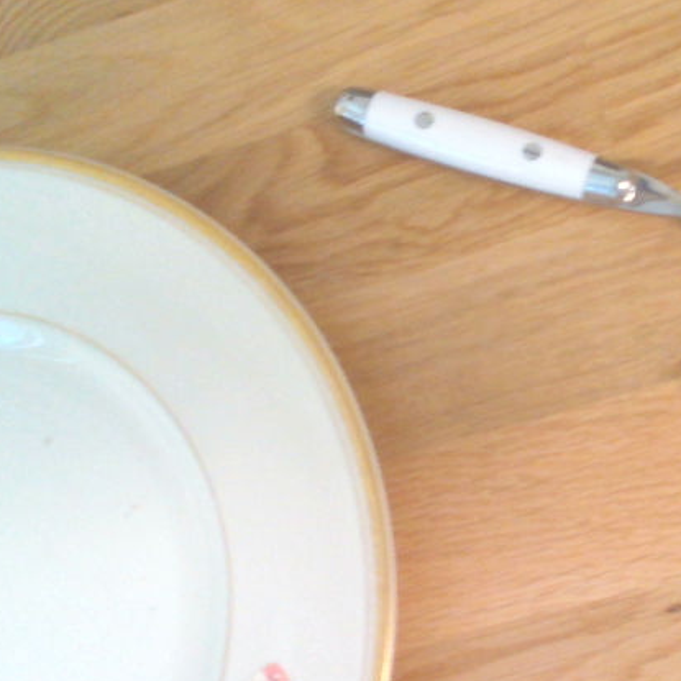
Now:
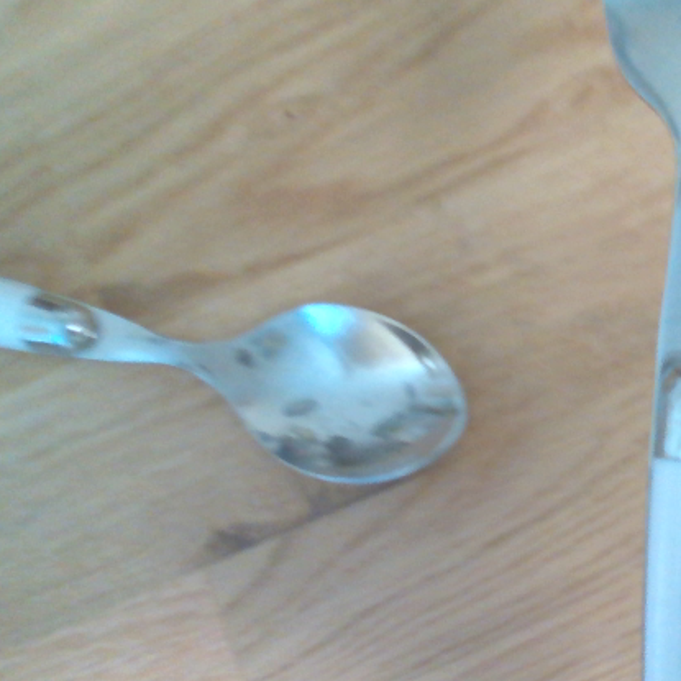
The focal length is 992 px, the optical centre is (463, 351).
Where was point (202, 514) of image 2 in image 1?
out of view
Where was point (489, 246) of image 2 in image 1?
out of view
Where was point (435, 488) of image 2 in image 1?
out of view
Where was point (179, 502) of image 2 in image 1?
[666, 327]
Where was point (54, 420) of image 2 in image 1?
[572, 254]
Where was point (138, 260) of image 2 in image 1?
[655, 141]
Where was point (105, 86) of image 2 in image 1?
[645, 6]
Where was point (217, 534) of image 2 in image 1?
out of view
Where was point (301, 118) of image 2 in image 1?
out of view
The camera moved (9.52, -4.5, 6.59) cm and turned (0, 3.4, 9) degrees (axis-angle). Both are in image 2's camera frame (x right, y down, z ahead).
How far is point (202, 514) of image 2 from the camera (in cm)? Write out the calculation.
Match in image 1: out of view, so can't triangulate
Estimated depth ≈ 20.4 cm
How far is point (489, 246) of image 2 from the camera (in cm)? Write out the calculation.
Match in image 1: out of view, so can't triangulate
Estimated depth ≈ 20.0 cm
